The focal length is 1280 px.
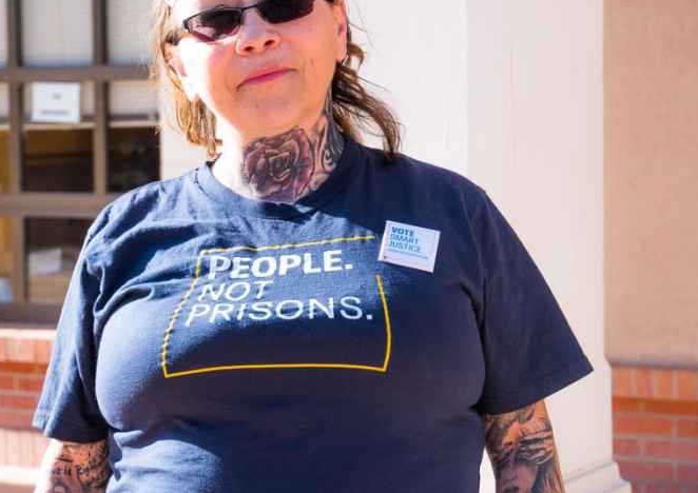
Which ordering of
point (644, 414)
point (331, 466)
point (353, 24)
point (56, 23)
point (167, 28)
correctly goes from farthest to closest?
point (56, 23) → point (644, 414) → point (353, 24) → point (167, 28) → point (331, 466)

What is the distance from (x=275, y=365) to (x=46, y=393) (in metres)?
0.47

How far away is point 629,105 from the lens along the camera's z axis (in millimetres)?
5301

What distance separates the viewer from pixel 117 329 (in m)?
1.80

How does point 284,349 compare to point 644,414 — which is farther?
point 644,414

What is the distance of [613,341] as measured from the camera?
5.37 meters

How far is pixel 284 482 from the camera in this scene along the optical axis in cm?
167

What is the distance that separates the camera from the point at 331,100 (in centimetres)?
208

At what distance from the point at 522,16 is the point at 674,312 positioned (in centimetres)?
242

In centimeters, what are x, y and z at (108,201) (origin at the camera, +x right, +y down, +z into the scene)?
(-121, -22, 638)

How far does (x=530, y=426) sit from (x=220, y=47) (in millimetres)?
718

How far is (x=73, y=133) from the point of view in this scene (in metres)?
6.54

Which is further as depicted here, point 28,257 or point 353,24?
point 28,257

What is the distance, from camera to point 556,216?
3.31 meters

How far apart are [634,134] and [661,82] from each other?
232 mm

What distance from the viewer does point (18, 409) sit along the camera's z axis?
633 centimetres

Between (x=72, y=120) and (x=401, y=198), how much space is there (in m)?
4.95

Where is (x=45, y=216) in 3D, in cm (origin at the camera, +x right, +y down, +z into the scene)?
(-157, -16, 659)

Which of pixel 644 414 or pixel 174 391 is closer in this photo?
pixel 174 391

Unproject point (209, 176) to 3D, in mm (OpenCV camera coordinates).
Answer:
(-212, -106, 1939)

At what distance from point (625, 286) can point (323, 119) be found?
3607 mm

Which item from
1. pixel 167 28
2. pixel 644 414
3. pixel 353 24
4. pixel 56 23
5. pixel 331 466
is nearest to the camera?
pixel 331 466

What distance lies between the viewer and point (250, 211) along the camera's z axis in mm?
1842
